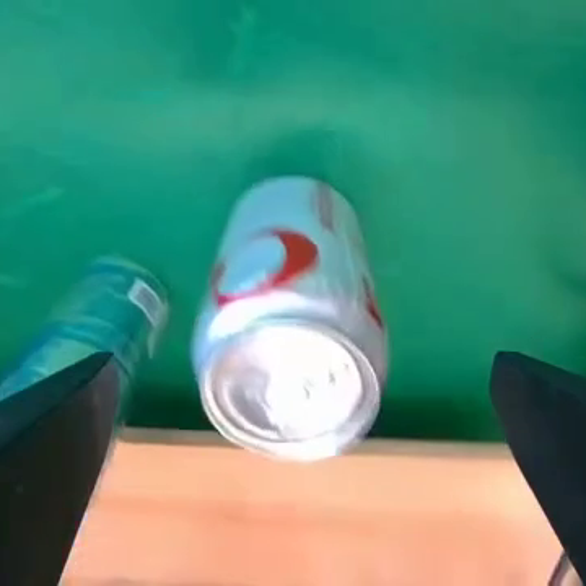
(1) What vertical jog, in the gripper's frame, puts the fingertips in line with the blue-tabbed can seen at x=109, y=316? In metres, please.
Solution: Down by 0.040 m
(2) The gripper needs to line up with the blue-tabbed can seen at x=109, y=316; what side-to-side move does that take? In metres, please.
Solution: Left by 0.085 m
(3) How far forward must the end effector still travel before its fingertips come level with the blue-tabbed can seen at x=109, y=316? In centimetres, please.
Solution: Approximately 13.1 cm
